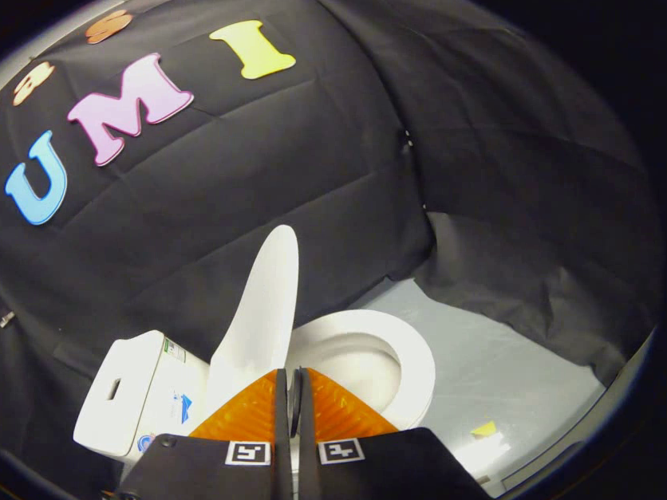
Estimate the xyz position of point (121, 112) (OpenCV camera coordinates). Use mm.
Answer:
(-560, -473, 449)

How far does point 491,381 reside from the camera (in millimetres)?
568

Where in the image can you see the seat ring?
(415,363)

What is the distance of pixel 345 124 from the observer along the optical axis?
2.226 feet

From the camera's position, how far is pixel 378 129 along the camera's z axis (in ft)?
2.363

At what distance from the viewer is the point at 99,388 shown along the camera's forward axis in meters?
0.286

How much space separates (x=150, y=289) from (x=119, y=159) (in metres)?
0.488

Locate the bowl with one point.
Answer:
[359, 363]

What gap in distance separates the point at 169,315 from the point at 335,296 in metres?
0.597

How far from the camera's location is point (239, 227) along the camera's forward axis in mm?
703

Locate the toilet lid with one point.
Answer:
(262,315)

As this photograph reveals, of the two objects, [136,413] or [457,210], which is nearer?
[136,413]

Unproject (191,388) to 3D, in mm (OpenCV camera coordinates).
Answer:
(-275, 318, 394)

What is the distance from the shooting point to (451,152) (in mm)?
697

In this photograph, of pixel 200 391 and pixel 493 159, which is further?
pixel 493 159

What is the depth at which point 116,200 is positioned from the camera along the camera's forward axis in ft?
1.800

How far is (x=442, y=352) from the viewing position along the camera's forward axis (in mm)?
732

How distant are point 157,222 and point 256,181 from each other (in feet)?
1.039

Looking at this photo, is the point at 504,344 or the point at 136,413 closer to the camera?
the point at 136,413

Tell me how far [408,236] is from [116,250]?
3.275ft
